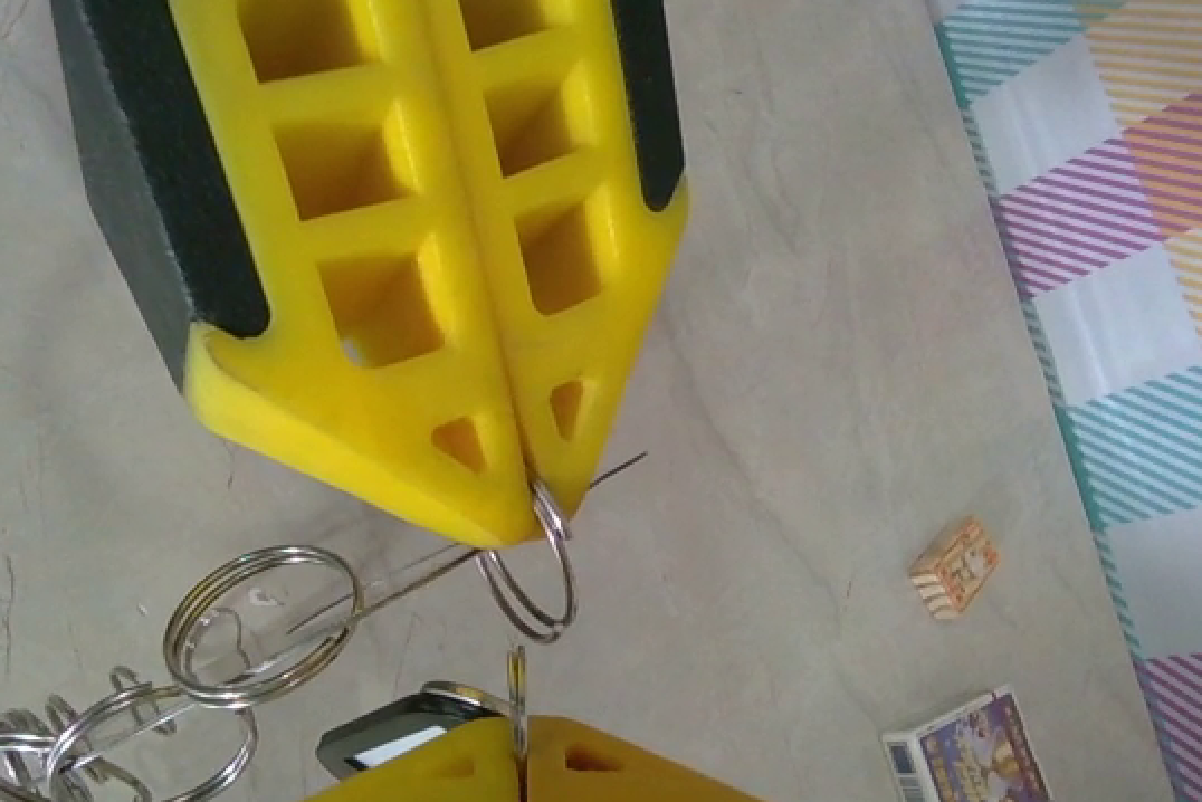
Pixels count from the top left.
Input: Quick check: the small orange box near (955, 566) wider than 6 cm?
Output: No.
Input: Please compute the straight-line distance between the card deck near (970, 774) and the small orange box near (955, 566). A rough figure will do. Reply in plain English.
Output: About 10 cm.
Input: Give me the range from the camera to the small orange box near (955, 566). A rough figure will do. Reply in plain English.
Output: Roughly 45 cm from the viewpoint.
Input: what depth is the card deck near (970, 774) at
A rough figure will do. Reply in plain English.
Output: Maybe 40 cm.
